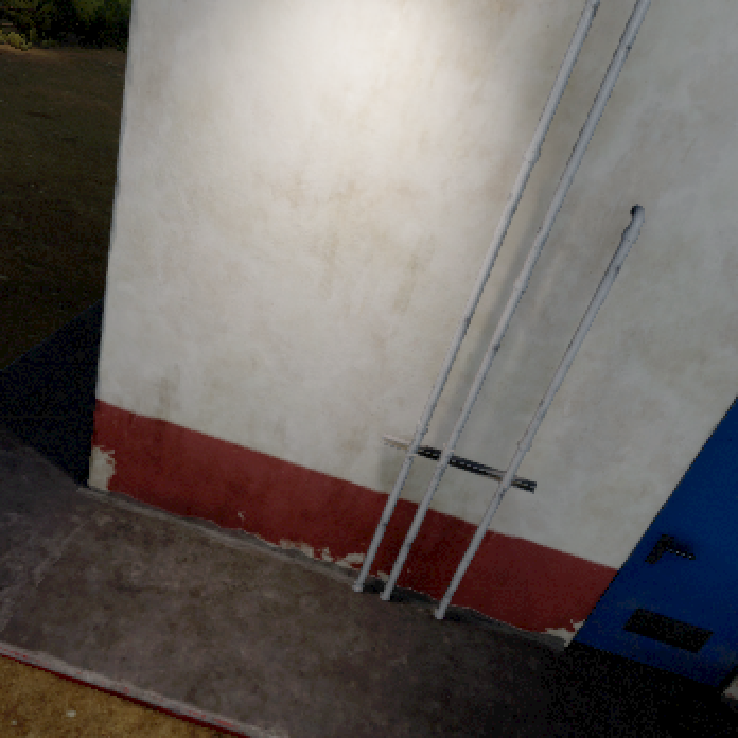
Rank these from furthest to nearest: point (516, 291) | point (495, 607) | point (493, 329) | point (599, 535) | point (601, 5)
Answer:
point (495, 607) → point (599, 535) → point (493, 329) → point (516, 291) → point (601, 5)

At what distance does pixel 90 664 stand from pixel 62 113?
12772mm

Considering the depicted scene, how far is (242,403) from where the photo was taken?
4286mm

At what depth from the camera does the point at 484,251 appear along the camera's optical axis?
368 centimetres

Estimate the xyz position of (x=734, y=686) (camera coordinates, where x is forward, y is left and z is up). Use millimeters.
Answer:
(4737, -2563, -2242)

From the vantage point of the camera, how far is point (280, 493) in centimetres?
455

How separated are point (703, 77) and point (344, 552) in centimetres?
342

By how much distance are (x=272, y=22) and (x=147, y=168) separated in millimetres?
1005

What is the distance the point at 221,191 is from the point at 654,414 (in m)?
2.73

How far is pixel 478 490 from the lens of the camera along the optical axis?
433 cm

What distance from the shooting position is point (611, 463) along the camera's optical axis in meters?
4.12

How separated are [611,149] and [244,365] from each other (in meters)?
2.32

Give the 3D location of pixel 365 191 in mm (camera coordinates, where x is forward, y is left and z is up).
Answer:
(3634, 25, 913)

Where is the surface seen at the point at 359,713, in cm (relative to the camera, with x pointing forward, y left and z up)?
(382, 6, -202)

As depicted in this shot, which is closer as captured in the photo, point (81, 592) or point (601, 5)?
point (601, 5)

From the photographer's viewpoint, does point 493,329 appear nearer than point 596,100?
No

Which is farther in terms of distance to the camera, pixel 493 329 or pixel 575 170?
pixel 493 329

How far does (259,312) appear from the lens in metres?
4.00

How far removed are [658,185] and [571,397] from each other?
3.96 feet

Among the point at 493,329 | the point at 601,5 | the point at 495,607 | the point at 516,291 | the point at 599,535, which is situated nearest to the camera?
the point at 601,5

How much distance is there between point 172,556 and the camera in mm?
4432

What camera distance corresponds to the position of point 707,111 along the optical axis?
129 inches

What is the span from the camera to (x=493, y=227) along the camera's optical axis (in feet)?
11.9
